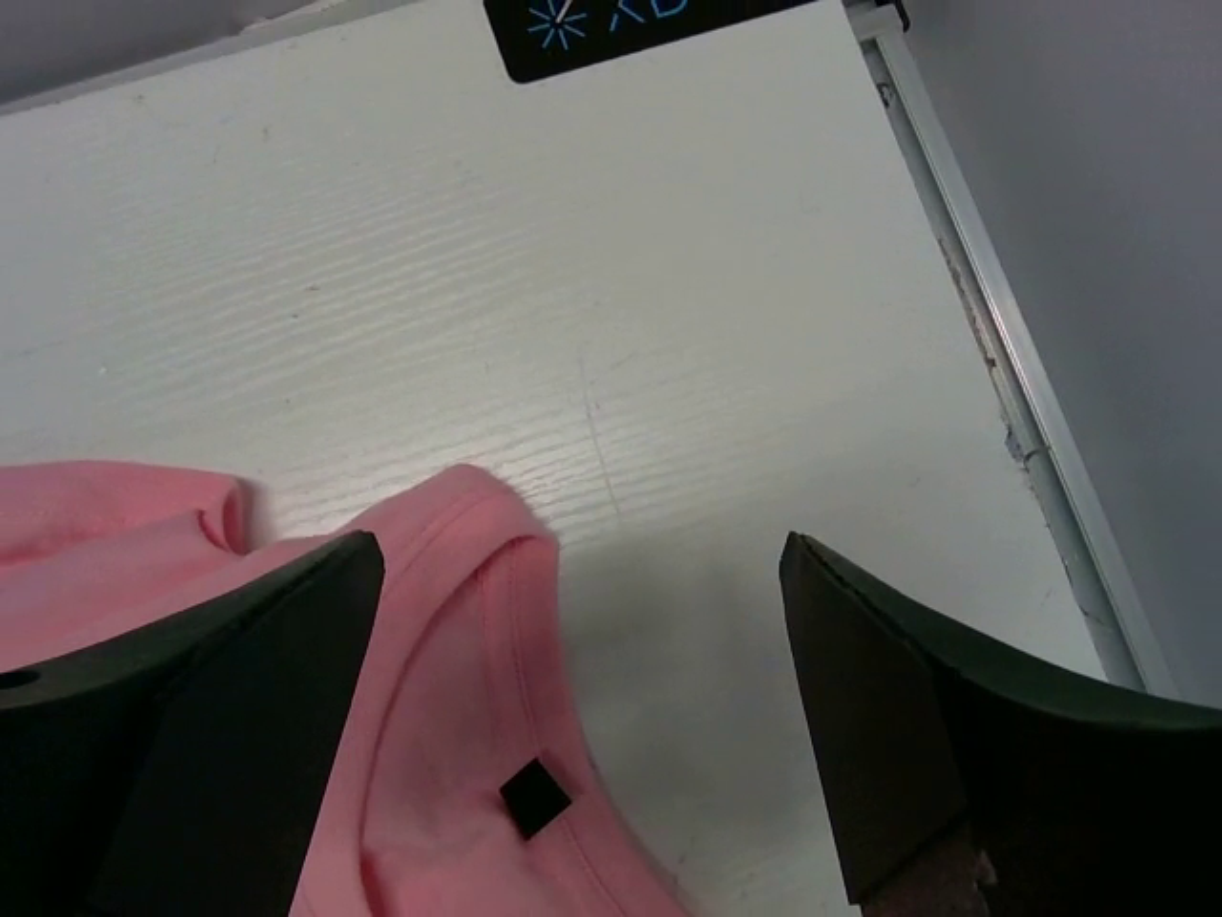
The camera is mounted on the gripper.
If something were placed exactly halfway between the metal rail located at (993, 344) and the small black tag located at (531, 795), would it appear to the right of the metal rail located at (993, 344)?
no
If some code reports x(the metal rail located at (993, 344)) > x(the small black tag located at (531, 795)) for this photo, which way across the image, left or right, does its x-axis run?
right
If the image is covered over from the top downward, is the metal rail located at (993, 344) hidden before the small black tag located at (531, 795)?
yes
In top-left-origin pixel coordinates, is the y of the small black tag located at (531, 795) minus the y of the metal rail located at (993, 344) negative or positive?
positive
